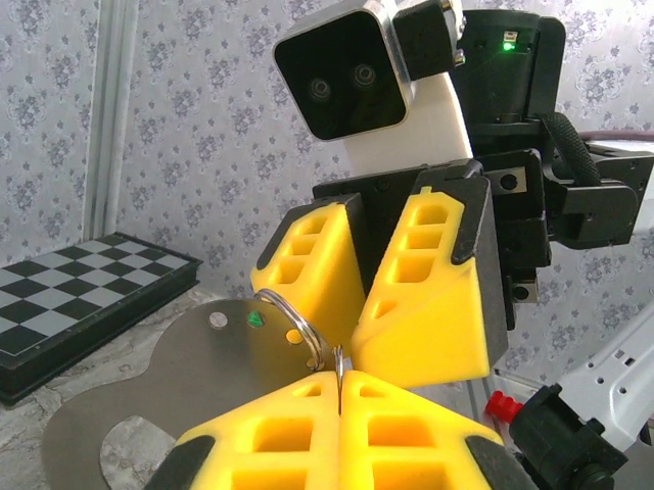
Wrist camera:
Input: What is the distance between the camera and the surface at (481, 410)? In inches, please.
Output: approx. 23.2 inches
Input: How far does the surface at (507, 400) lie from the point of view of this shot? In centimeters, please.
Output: approx. 58.4 centimeters
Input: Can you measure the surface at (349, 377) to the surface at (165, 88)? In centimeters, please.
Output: approx. 75.4 centimeters
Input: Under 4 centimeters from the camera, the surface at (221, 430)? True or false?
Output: false
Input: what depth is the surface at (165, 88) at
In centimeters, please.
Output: approx. 70.5 centimeters
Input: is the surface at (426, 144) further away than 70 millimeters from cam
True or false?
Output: true
